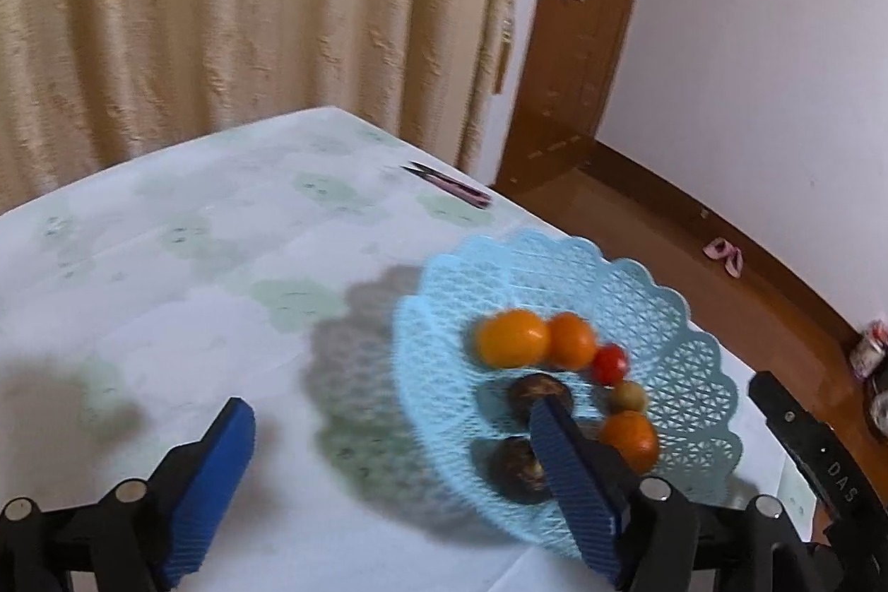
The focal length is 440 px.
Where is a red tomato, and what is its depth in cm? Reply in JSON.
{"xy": [610, 363], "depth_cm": 25.3}
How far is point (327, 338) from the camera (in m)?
0.28
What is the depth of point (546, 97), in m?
1.59
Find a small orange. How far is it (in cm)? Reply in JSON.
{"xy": [512, 338], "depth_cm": 24.6}
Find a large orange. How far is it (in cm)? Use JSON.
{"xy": [630, 433], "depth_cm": 20.1}
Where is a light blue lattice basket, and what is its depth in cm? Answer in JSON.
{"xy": [453, 401], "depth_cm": 23.9}
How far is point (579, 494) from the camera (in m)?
0.08
